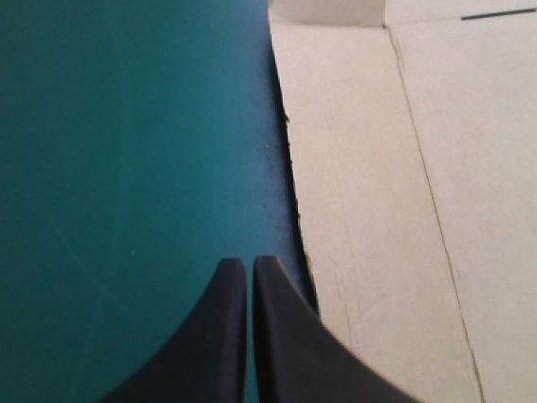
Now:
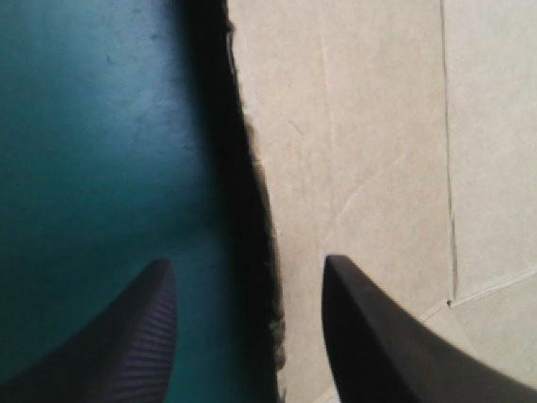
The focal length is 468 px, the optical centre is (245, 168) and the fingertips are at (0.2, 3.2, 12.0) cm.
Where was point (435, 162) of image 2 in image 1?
[443, 302]
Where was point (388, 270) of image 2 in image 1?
[410, 366]
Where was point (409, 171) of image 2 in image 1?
[420, 303]
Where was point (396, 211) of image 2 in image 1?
[411, 327]
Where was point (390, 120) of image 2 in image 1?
[399, 269]
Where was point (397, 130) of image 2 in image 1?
[405, 276]
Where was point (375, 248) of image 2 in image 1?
[396, 346]
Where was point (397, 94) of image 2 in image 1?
[402, 256]
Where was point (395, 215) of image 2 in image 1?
[411, 329]
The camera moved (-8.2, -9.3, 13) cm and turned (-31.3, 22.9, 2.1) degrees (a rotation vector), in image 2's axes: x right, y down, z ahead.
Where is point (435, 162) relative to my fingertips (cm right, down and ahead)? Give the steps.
Same point in image 1: (443, 302)
Lens distortion: small
With the camera's turn undone = (443, 302) rotated by (31.3, -22.9, -2.1) degrees = (241, 33)
Disparity in x = 241 − 435 = -194 px
Pixels from centre = 241 − 245 = -4 px
Depth = (focal length × move right − pixels from centre × move ahead) ÷ disparity = (468 × (-8.2) − (-4) × 13) ÷ (-194) = (-3837.6 − (-52)) ÷ (-194) = -3785.6 ÷ (-194) = 19.5 cm
Right of the camera = (x − centre x) × depth ÷ focal length = (435 − 245) × 19.5 ÷ 468 = 7.9 cm
Down from the camera = (y − centre y) × depth ÷ focal length = (162 − 168) × 19.5 ÷ 468 = -0.2 cm
Offset = (right, down, depth) − fingertips = (7.9, -0.2, 19.5) − (0.2, 3.2, 12.0) = (7.7, -3.4, 7.5) cm
Between the fingers? no
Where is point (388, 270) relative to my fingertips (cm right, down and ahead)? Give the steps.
Same point in image 1: (410, 366)
Lens distortion: small
With the camera's turn undone = (410, 366) rotated by (31.3, -22.9, -2.1) degrees = (210, 91)
Disparity in y = 91 − 270 = -179 px
Pixels from centre = 91 − 168 = -77 px
Depth = (focal length × move down − pixels from centre × move ahead) ÷ disparity = (468 × (-9.3) − (-77) × 13) ÷ (-179) = (-4352.4 − (-1001)) ÷ (-179) = -3351.4 ÷ (-179) = 18.7 cm
Right of the camera = (x − centre x) × depth ÷ focal length = (388 − 245) × 18.7 ÷ 468 = 5.7 cm
Down from the camera = (y − centre y) × depth ÷ focal length = (270 − 168) × 18.7 ÷ 468 = 4.1 cm
Offset = (right, down, depth) − fingertips = (5.7, 4.1, 18.7) − (0.2, 3.2, 12.0) = (5.5, 0.9, 6.7) cm
Between the fingers? no
